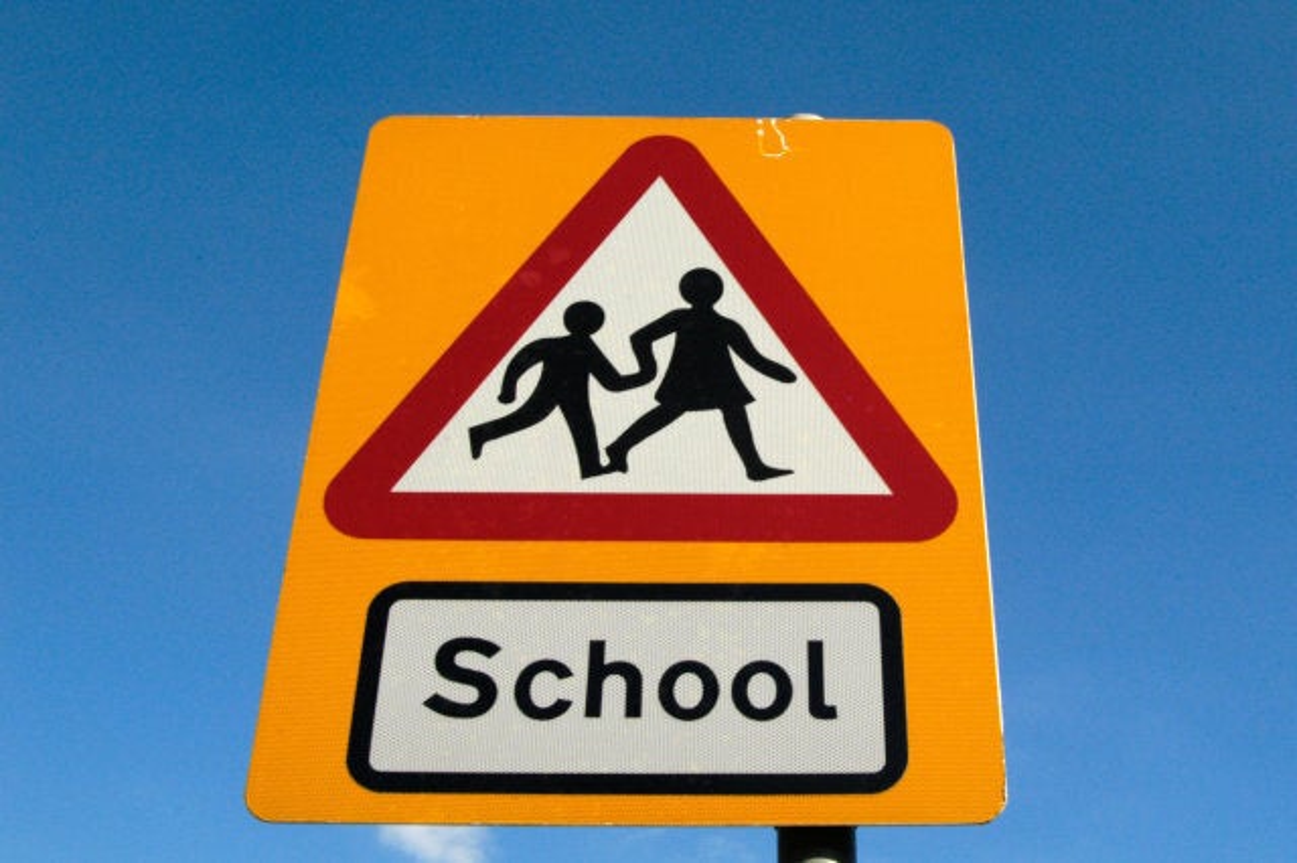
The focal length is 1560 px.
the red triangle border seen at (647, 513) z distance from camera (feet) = 5.4
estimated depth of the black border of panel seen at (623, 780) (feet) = 5.0
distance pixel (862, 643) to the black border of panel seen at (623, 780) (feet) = 0.9
